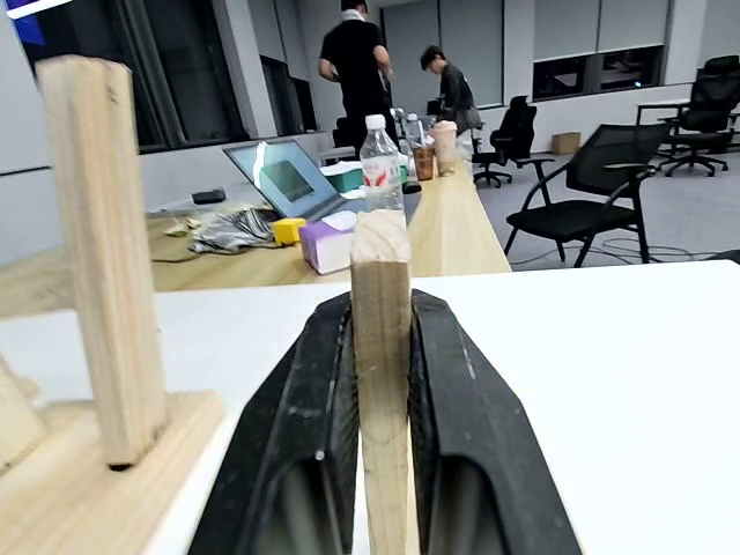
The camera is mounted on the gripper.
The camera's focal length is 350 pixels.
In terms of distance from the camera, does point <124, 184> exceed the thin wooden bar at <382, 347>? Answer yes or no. yes
